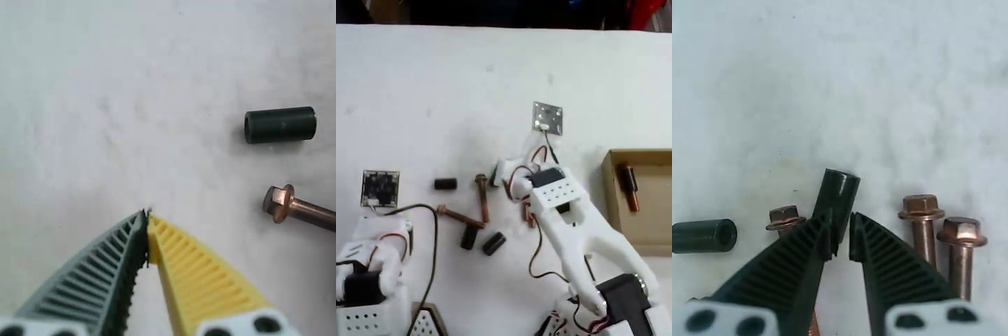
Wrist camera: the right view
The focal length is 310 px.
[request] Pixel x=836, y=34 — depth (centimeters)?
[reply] about 16.4cm
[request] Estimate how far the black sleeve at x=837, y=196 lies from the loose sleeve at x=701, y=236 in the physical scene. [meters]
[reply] about 0.078m
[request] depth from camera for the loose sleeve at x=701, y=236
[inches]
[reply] about 6.8in
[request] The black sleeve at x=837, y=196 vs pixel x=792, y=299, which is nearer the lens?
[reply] pixel x=792, y=299
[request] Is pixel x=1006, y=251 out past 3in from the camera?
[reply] yes
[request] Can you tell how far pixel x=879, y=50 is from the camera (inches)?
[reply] about 6.2in
